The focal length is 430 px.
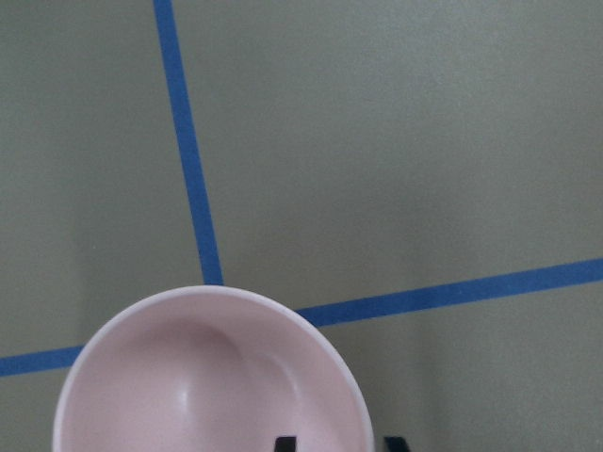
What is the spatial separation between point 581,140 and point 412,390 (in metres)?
0.14

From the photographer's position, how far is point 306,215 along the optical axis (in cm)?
21.3

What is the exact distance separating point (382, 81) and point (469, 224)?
0.08 meters

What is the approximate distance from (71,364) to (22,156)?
0.373 ft

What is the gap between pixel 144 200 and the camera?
0.733ft

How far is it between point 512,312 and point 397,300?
2.04 inches

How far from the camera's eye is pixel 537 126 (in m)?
0.20

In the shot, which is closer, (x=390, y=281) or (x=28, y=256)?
(x=390, y=281)

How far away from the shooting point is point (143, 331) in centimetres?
18.6

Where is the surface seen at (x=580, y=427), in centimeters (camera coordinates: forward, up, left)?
(19.3, -9.1, -12.5)

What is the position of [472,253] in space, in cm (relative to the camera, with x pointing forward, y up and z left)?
(20.2, -1.4, -8.0)

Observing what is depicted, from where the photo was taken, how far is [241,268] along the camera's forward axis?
21.6 cm

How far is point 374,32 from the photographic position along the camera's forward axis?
214 millimetres

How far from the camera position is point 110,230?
225 millimetres

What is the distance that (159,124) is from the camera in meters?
0.23

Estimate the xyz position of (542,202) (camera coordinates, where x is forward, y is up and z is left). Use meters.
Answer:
(0.200, 0.010, -0.111)

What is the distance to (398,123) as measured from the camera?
21.0 centimetres

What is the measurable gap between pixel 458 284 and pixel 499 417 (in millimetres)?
63

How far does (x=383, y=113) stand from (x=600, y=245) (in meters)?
0.12

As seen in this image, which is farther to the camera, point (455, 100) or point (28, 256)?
point (28, 256)
